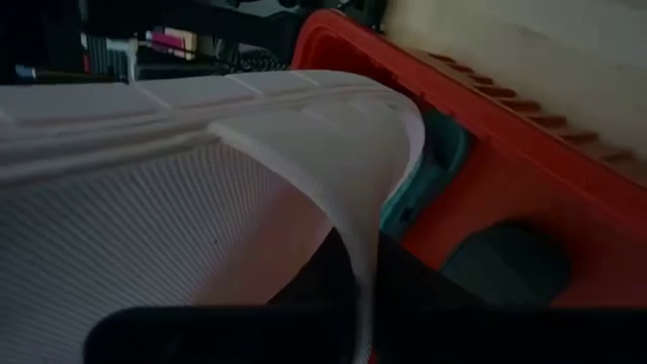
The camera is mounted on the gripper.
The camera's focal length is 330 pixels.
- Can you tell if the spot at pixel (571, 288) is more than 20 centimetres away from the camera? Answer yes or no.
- yes
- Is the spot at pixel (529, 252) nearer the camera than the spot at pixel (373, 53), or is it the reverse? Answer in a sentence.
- It looks like the spot at pixel (373, 53) is nearer.
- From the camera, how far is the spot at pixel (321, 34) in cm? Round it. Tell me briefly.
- Depth: 35 centimetres.
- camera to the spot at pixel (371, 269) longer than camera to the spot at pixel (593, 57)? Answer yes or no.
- no
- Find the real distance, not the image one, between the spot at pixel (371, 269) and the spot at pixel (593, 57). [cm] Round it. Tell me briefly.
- Roughly 35 centimetres.
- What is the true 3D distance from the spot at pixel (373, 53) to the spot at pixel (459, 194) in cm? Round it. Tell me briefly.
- approx 26 centimetres
